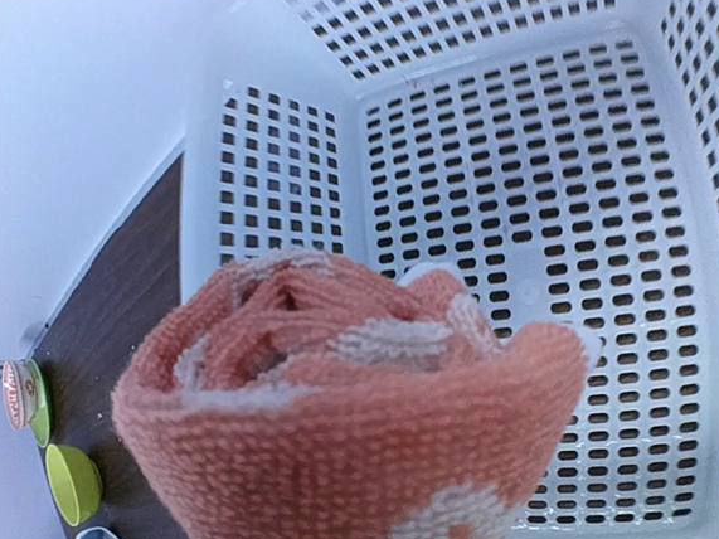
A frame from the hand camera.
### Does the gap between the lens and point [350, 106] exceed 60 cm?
no

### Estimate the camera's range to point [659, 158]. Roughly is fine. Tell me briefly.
About 17 cm from the camera.

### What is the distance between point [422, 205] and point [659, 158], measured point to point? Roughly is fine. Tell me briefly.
Somewhere around 13 cm.

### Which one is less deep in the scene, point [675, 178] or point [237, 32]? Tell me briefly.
The nearer one is point [675, 178].

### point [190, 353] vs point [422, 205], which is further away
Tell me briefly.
I think point [422, 205].

